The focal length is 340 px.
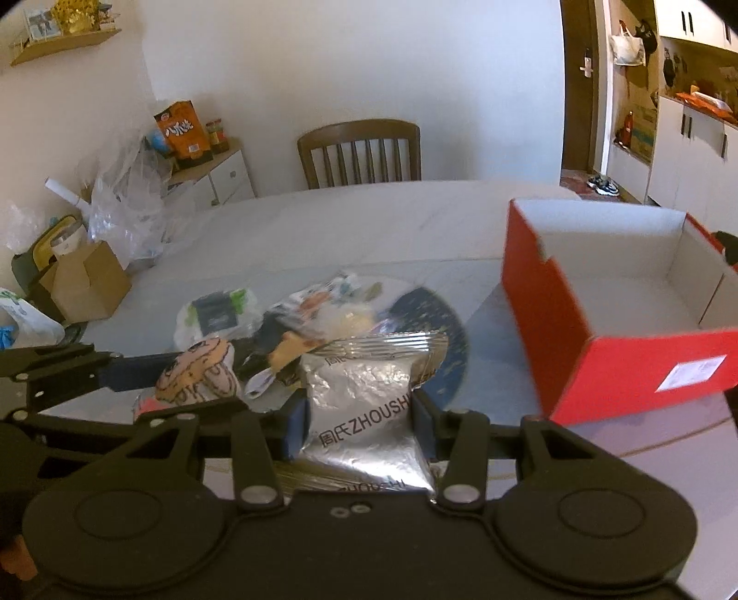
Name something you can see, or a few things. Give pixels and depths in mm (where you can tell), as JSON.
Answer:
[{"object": "wooden chair", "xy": [360, 153], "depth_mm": 1227}, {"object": "table", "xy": [378, 222], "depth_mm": 547}, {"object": "red cardboard box", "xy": [600, 369], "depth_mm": 192}, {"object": "silver foil packet", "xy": [365, 406], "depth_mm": 126}, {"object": "dark round mat", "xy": [454, 357]}]

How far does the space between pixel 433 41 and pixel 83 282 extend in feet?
4.111

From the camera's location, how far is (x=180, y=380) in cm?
14.5

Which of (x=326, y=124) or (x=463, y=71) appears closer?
(x=463, y=71)

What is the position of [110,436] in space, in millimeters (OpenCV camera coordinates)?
(-77, 37, 79)

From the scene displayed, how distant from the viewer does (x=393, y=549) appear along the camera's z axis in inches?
1.65

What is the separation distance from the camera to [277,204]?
0.677 meters

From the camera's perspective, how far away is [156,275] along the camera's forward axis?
1.778ft

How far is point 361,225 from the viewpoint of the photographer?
0.548 m

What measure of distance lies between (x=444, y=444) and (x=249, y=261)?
476 millimetres

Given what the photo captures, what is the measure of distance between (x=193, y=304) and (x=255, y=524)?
0.349m

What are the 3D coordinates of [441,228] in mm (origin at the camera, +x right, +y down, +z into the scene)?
(123, -134, 510)

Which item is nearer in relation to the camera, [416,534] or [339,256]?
[416,534]

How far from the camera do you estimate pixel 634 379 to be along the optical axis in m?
0.198

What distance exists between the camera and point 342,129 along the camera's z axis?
1.142 metres

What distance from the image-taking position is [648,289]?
1.114ft

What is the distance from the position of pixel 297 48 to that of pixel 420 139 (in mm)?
590

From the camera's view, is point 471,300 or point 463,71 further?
point 463,71
